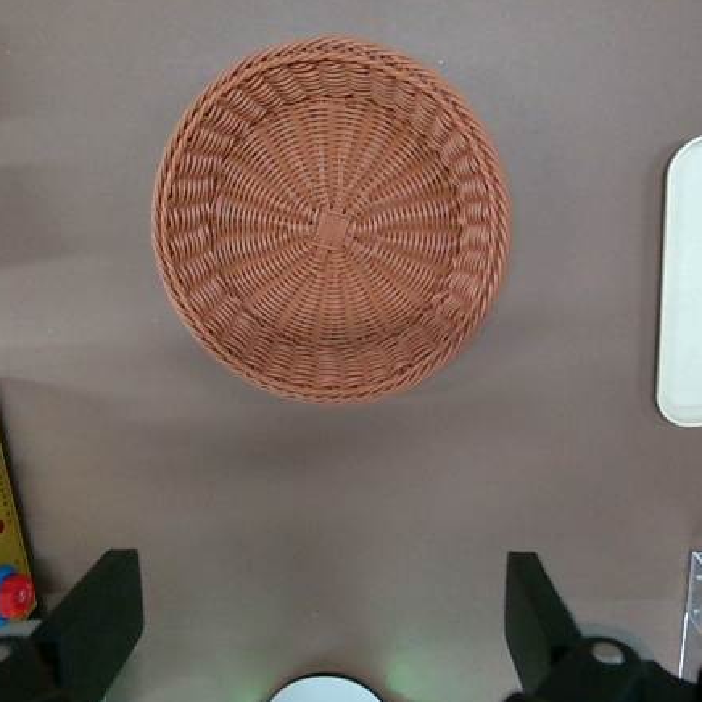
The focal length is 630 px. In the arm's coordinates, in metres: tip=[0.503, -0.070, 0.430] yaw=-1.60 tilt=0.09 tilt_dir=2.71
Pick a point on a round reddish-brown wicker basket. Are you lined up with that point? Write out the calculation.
Round reddish-brown wicker basket: pixel (332, 208)
Where the gripper would land: (375, 304)
Error right in the image: about -0.035 m
Error up in the image: about 0.085 m
Image right, in the arm's axes = (cos(yaw), sin(yaw)) = (cos(-1.60), sin(-1.60)) = (-0.029, -1.000)
Image up, in the arm's axes = (-sin(yaw), cos(yaw)) = (1.000, -0.029)
Move = error right * image right + error up * image up = -0.035 * (-0.029, -1.000) + 0.085 * (1.000, -0.029) = (0.086, 0.033) m
Goal = tip + move = (0.503, -0.070) + (0.086, 0.033) = (0.589, -0.037) m
Distance to move = sqrt(0.086^2 + 0.033^2) = 0.092 m
Lined up (within 0.02 m)? 0.092 >= 0.02, so no
